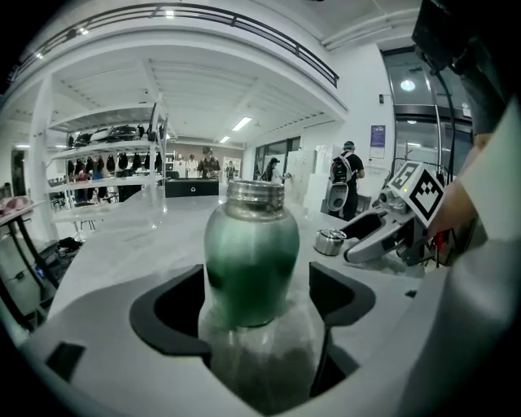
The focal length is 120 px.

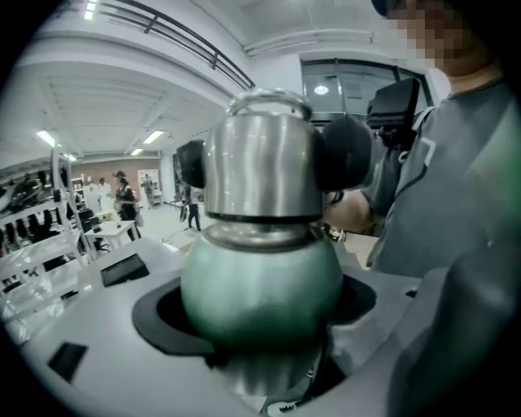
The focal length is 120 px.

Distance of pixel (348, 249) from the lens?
6.6 feet
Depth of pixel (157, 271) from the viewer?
1.7 feet
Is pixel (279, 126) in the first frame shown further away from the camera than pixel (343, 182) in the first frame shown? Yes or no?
yes
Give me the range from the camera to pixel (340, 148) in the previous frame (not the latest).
7.7 feet
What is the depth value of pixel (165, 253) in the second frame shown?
2.2 feet
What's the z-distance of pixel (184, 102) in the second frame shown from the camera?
5.6 feet
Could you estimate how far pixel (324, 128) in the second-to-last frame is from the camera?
8.8 feet
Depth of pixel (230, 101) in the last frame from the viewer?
5.8 feet
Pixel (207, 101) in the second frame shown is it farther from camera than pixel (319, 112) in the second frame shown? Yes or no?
no
